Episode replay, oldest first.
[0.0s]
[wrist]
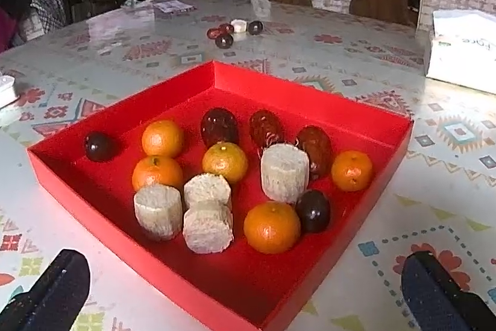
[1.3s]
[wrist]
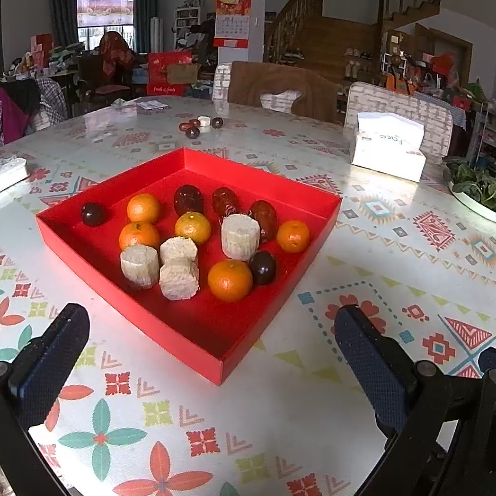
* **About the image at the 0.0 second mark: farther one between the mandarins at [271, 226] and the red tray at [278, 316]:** mandarins
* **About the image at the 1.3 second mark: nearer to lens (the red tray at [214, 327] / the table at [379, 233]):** red tray
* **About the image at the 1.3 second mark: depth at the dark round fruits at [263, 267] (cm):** 22
